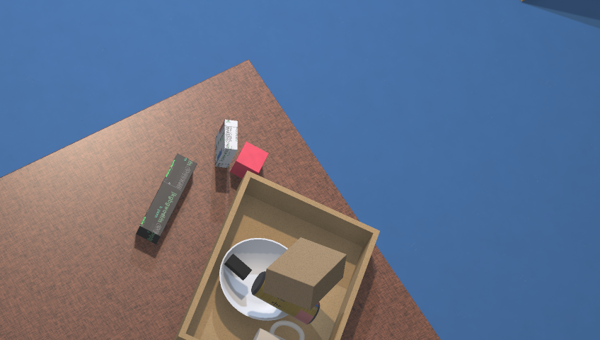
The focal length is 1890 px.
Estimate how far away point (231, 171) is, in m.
3.93
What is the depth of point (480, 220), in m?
5.15
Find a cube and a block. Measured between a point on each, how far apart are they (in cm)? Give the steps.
Cube: at (249, 160), depth ≈ 389.8 cm
Block: at (238, 267), depth ≈ 378.6 cm
Offset in the image plane ≈ 21.5 cm
Depth offset = 389.8 - 378.6 = 11.2 cm
Total distance = √(offset in the image plane² + depth offset²) = √(21.5² + 11.2²) = 24.2 cm
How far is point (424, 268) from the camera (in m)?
5.04
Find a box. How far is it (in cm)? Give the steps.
Location: (304, 273)
Opposite edges: (274, 261), (334, 284)
Size in pixels = √((334 - 274)² + (284 - 261)²) = 64 px
Actual size ≈ 13.4 cm
Distance from the camera = focal length · actual size / size in pixels = 1890 · 13.4 / 64 = 395.7 cm
